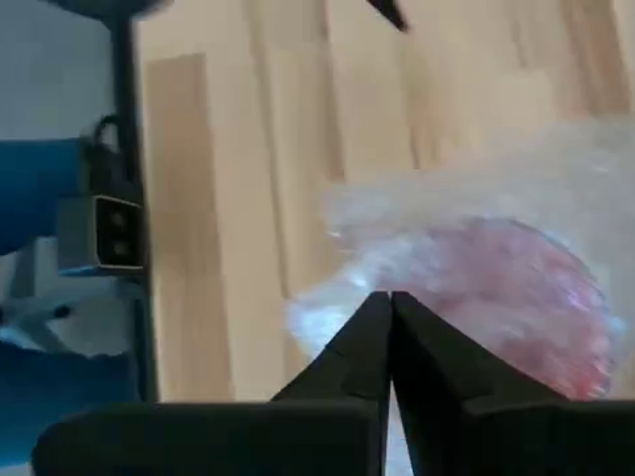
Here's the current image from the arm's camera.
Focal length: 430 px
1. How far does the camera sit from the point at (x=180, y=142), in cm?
30 centimetres
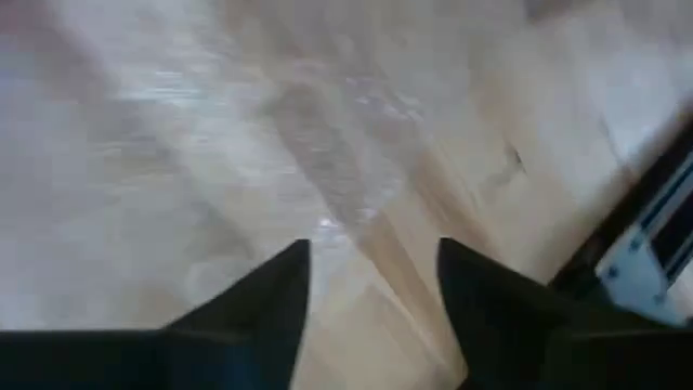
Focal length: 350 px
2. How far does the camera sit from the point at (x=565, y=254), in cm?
23 centimetres
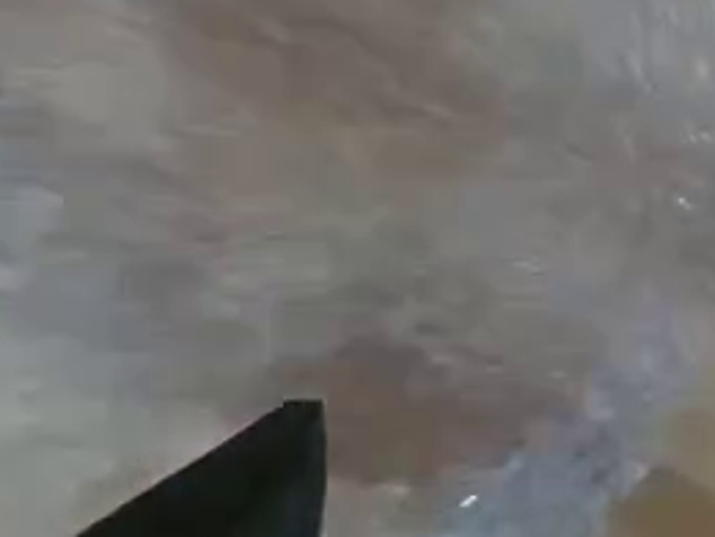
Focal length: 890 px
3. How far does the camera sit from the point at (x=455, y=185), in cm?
12 centimetres
